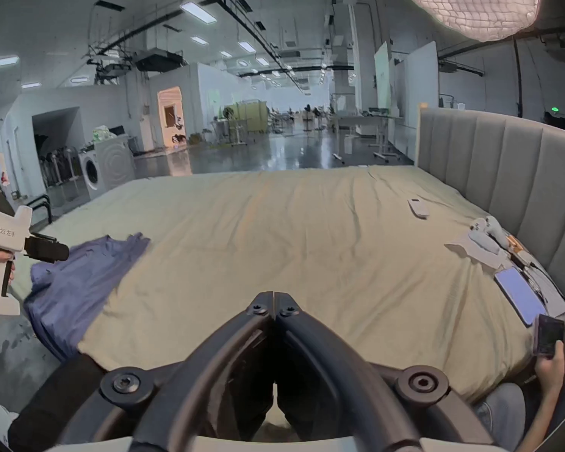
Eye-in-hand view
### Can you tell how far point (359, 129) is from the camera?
around 18.0 ft

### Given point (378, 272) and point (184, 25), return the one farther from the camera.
point (184, 25)

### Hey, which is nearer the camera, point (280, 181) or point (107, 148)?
point (280, 181)

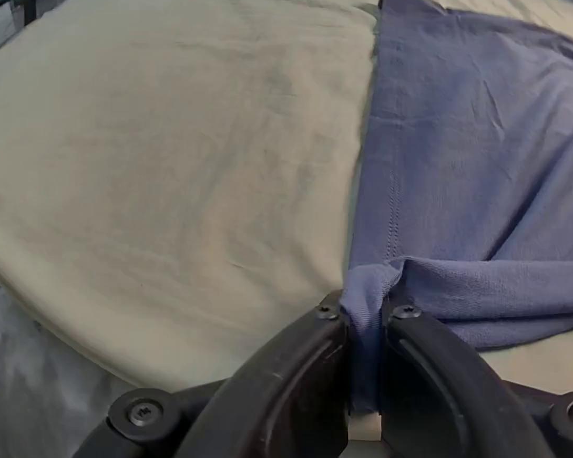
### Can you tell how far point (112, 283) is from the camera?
around 0.4 ft

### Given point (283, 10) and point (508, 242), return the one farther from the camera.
point (283, 10)

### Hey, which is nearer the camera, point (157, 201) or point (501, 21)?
point (157, 201)

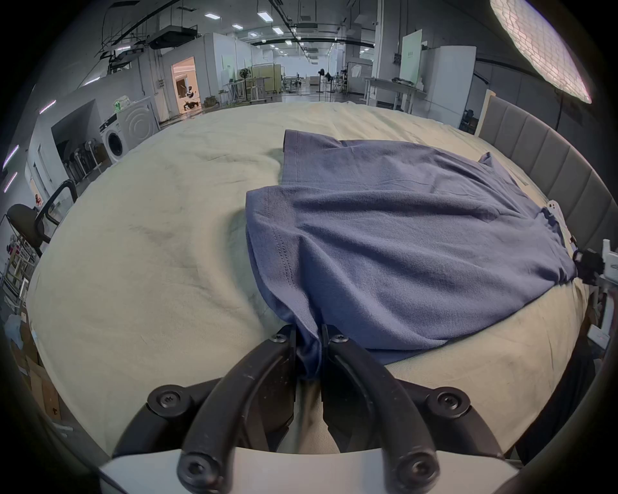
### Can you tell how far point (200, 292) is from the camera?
around 0.4 ft

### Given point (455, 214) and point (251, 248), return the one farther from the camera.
point (455, 214)

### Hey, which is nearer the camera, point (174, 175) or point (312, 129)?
point (174, 175)

